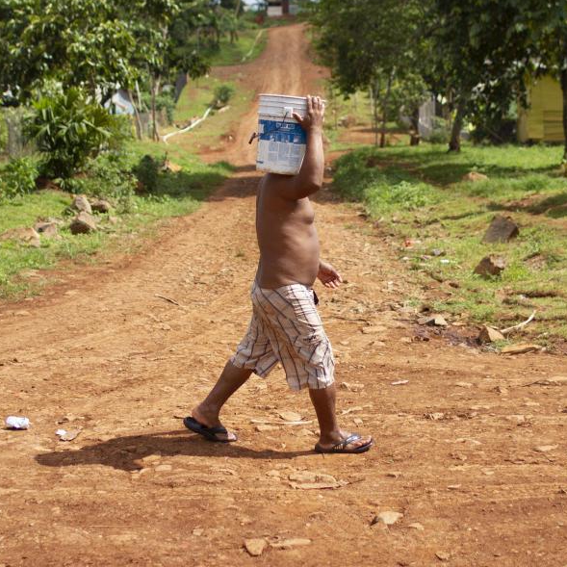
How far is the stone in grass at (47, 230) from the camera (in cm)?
1180.1
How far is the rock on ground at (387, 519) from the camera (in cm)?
364.5
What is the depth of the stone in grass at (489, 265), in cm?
912.5
